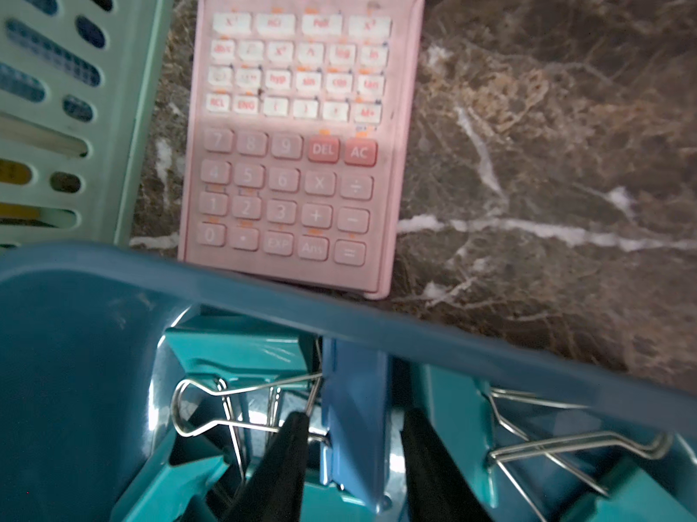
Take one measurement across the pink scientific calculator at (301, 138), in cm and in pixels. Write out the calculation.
Physical size ≈ 7.9 cm
Opposite edges: (189, 126), (405, 150)
Size in pixels = √((405 − 189)² + (150 − 126)²) = 217 px
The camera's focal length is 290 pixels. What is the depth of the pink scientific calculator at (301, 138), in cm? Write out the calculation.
Distance from the camera = focal length × physical size ÷ size in pixels = 290 × 7.9 ÷ 217 = 10.6 cm
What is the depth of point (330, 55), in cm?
9.8
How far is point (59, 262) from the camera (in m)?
0.058
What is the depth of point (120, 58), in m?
0.110
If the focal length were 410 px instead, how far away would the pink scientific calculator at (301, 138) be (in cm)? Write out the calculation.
Distance from the camera = focal length × physical size ÷ size in pixels = 410 × 7.9 ÷ 217 = 14.9 cm
